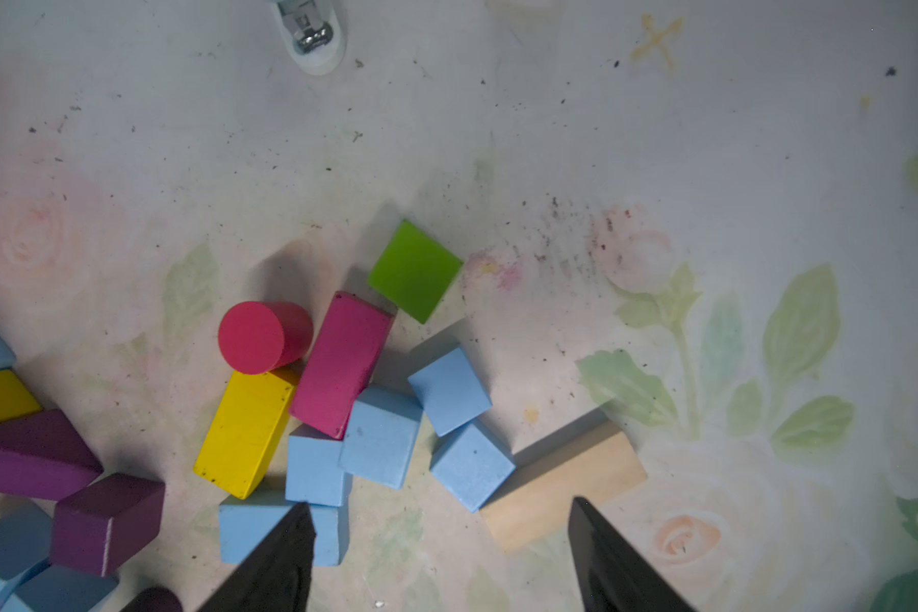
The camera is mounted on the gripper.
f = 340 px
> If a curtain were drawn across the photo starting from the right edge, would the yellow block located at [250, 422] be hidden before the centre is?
no
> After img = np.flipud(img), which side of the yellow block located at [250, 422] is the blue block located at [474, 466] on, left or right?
right
